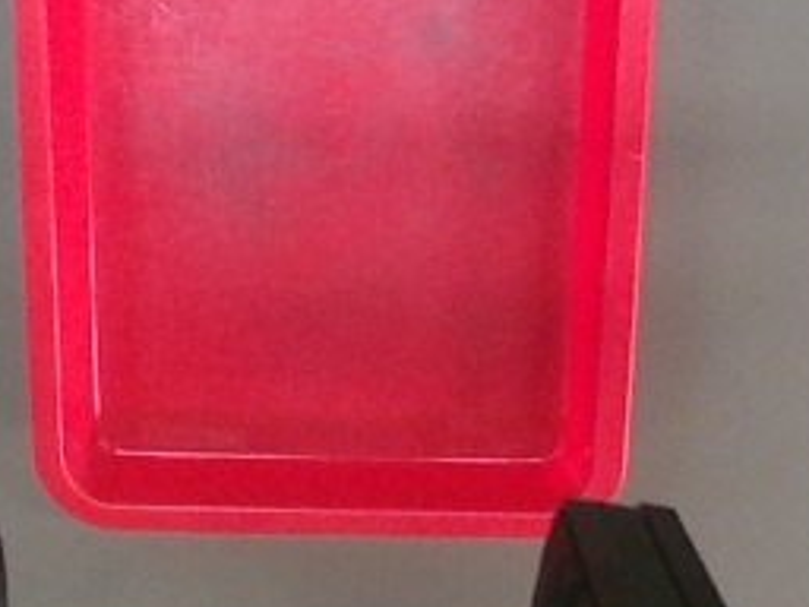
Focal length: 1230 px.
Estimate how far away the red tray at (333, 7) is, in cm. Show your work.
Physical span ~ 26.3 cm
Edge pixels: (23, 148), (642, 154)
Span in the image = sqrt((642 - 23)**2 + (154 - 148)**2) = 619 px
Depth = focal length * physical span / span in the image = 1230 * 26.3 / 619 = 52.3 cm
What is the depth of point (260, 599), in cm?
58.9
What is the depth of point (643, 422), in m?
0.568
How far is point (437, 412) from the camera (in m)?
0.566
